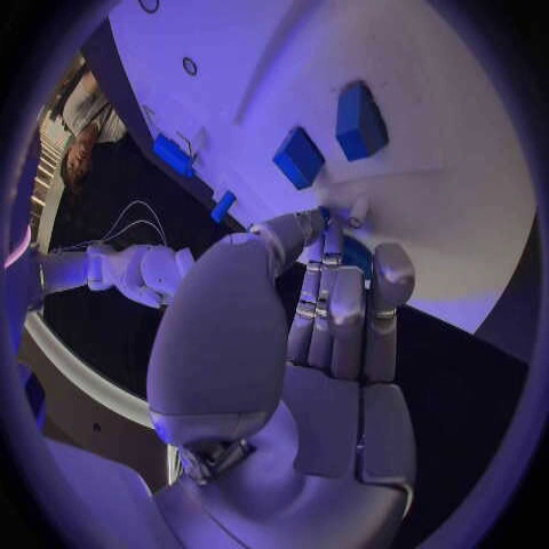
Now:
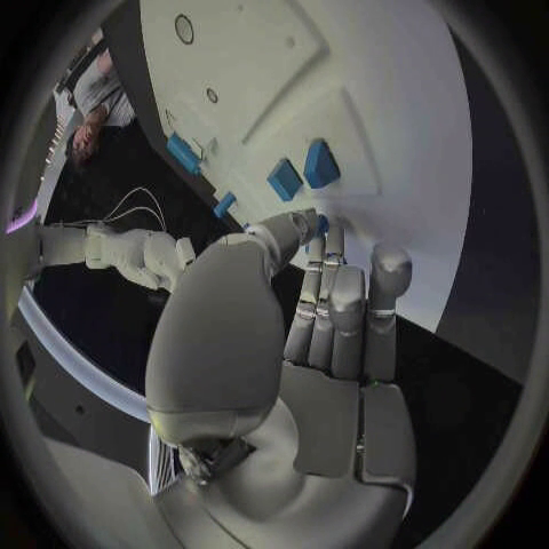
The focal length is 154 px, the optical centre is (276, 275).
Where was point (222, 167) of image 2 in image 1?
[217, 162]
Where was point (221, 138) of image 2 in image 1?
[210, 126]
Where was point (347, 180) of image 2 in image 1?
[395, 148]
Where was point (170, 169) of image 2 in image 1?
[168, 178]
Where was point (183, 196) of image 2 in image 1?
[183, 204]
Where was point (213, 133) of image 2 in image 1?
[200, 120]
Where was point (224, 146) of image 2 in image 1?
[215, 135]
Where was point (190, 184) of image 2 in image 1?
[189, 191]
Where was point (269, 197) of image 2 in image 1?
[276, 188]
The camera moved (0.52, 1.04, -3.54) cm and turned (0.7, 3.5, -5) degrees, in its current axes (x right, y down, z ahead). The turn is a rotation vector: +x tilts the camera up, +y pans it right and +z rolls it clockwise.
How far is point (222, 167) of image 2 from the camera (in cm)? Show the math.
Same point in image 1: (217, 162)
Lens distortion: too large to triangulate
Estimated depth ≈ 19.2 cm
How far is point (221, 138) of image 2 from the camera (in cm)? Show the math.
Same point in image 1: (210, 126)
Lens distortion: too large to triangulate
Estimated depth ≈ 13.7 cm
